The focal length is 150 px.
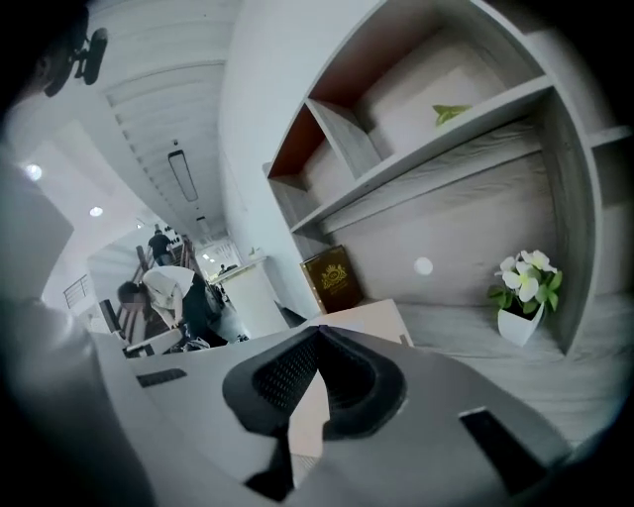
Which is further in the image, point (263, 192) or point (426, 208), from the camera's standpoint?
point (263, 192)

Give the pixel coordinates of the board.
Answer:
(371, 319)

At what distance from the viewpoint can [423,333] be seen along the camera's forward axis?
27.7 centimetres

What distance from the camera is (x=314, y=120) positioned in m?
0.29

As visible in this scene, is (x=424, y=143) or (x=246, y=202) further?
(x=246, y=202)

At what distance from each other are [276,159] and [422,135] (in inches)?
14.85

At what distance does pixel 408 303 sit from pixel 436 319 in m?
0.11

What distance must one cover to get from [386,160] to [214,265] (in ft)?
16.37

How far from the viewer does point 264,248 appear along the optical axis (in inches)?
56.23

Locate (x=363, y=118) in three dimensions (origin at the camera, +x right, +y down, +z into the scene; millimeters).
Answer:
(105, -314, 271)

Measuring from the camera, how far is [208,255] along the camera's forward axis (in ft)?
12.73

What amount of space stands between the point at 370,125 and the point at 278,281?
149.3 centimetres

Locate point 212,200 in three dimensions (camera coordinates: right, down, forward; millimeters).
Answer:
(-2430, -1210, 2934)

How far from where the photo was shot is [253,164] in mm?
888

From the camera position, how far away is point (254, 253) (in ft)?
5.05

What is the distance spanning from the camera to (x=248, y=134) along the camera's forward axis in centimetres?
77.5

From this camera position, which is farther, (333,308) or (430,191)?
(333,308)

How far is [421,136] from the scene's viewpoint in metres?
0.21
